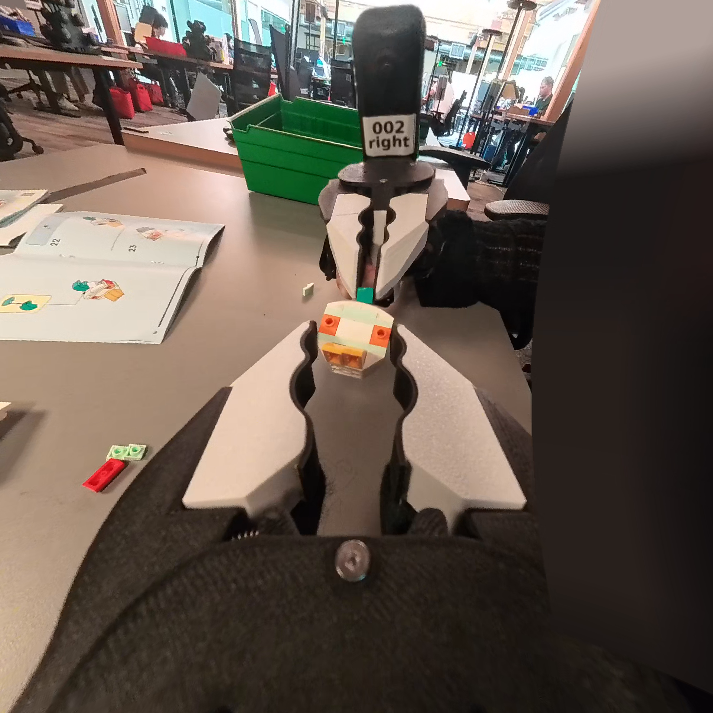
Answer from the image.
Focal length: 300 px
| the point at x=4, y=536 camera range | 13.4 centimeters |
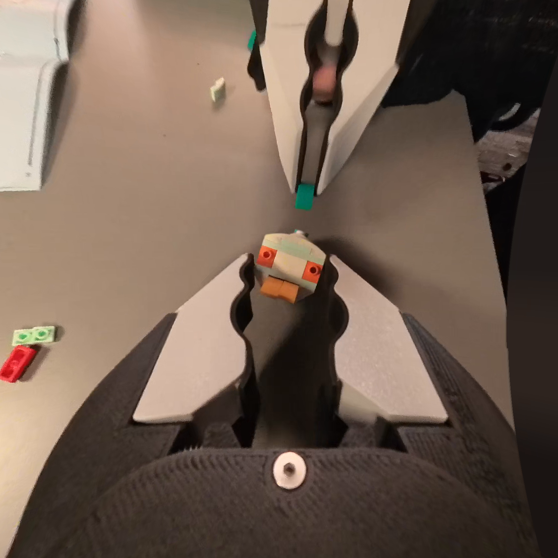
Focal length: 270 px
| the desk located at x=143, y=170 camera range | 19.1 centimeters |
